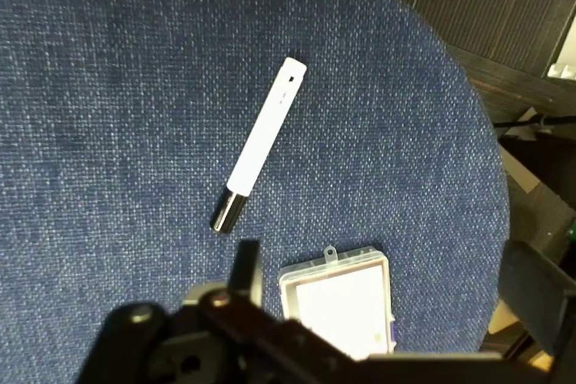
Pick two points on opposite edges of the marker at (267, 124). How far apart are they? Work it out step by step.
Actual size ≈ 14.2 cm
Edges: (218, 232), (297, 61)
Size in the image = √((297 − 218)² + (232 − 61)²) = 188 px
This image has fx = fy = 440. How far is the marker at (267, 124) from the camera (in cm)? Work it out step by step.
Distance from the camera = focal length × actual size ÷ size in the image = 440 × 14.2 ÷ 188 = 33.2 cm
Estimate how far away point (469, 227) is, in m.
0.421
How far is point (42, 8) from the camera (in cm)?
27.6
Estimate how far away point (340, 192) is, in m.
0.371
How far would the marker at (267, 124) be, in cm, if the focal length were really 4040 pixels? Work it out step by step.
Distance from the camera = focal length × actual size ÷ size in the image = 4040 × 14.2 ÷ 188 = 305.1 cm
